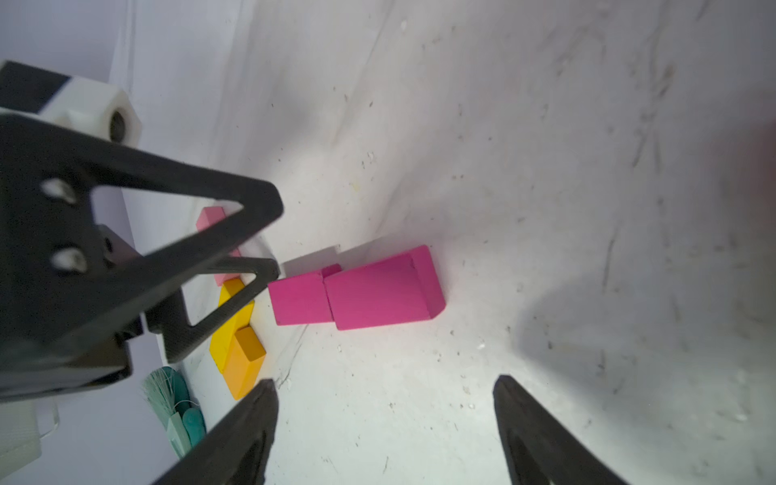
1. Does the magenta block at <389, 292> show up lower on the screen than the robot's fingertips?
no
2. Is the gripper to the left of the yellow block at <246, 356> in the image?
no
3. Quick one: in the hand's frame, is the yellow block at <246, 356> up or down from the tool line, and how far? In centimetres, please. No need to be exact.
10 cm down
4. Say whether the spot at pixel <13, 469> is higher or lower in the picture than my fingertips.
lower
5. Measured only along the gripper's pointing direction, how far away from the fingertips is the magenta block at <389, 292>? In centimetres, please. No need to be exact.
4 cm
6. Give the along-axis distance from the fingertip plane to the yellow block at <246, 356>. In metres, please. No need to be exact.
0.10 m
